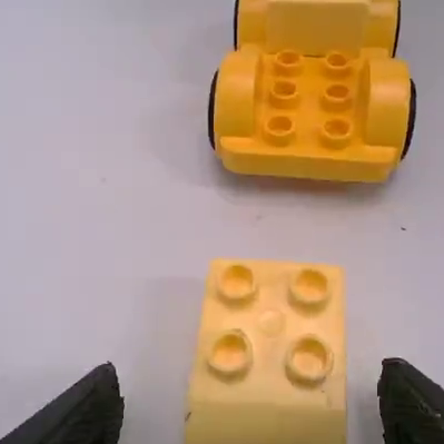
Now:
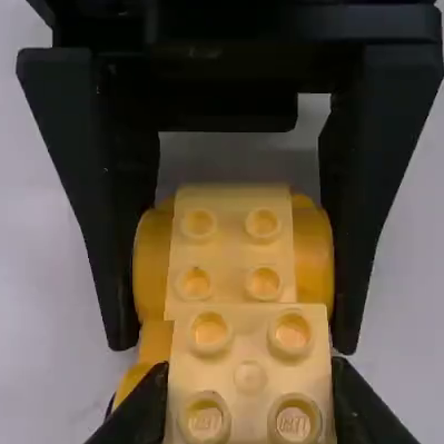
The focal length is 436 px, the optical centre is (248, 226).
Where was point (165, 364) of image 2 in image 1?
on the gripper
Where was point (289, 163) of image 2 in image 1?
hidden
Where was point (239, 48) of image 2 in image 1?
out of view
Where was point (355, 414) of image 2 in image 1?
on the gripper
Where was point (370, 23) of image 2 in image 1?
out of view
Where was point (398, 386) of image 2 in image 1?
out of view
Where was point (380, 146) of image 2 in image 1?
out of view
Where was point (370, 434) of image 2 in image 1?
on the gripper
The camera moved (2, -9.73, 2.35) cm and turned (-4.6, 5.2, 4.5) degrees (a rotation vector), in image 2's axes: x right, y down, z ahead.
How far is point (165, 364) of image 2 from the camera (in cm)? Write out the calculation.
Same point in image 1: it moves with the camera, so can't triangulate
Depth ~ 8.9 cm
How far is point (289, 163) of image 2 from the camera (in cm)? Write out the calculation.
Same point in image 1: hidden, so can't triangulate
Depth ~ 17.3 cm
